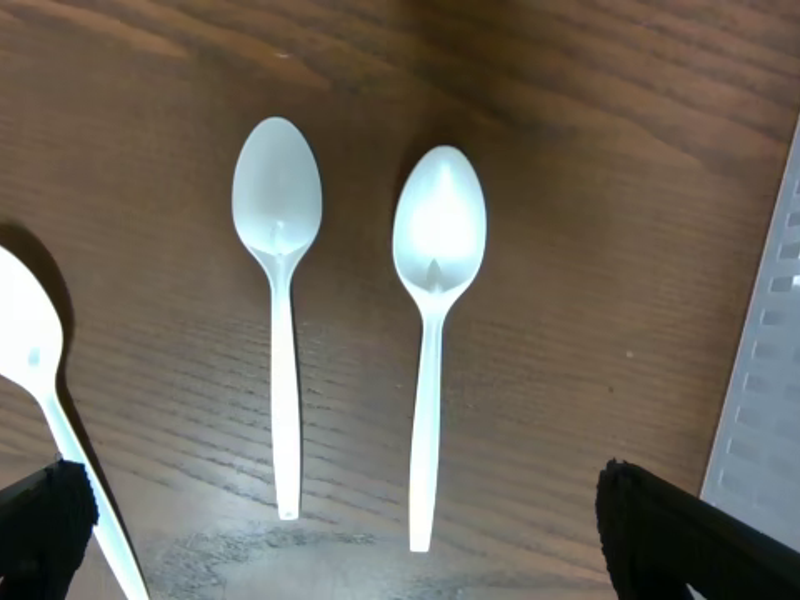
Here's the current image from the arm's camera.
- what's the forward distance to the white spoon seen at column 275, row 175 from the fingertips along the gripper's axis
Report lengths in m.
- Approximately 0.152m
- Up or down from the gripper's aim in the wrist cam: how far to the white spoon seen at column 275, row 175 in m?
- Up: 0.020m
- Please report the left/right offset of the white spoon seen at column 275, row 175 from the gripper. Report lengths in m.
- Left: 0.025m
